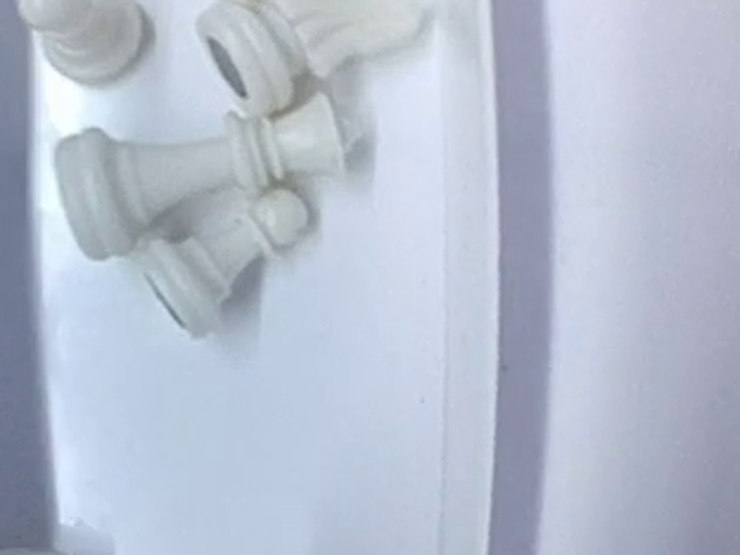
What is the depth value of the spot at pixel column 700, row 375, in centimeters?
12.2
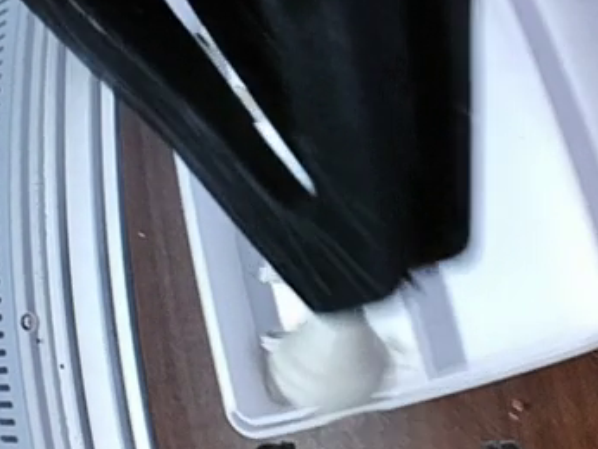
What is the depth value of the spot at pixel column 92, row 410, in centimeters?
31.0
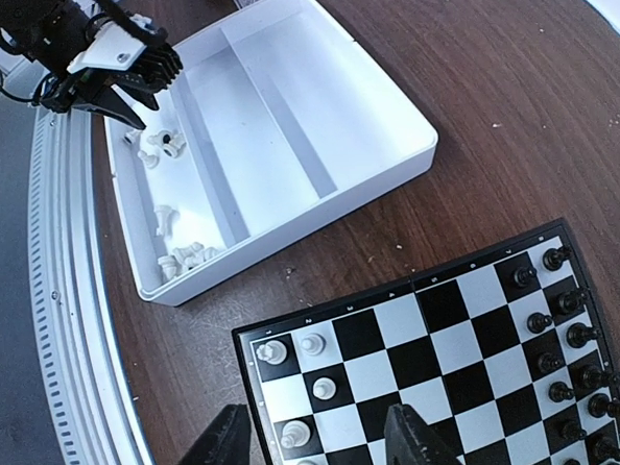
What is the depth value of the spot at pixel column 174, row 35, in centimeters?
42.6
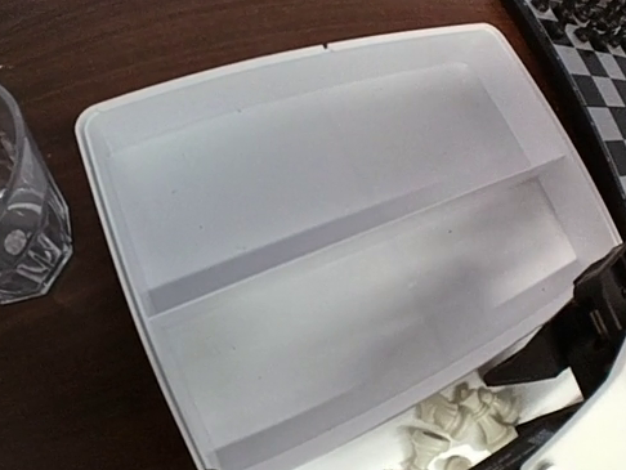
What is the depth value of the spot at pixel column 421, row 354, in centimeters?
21.8
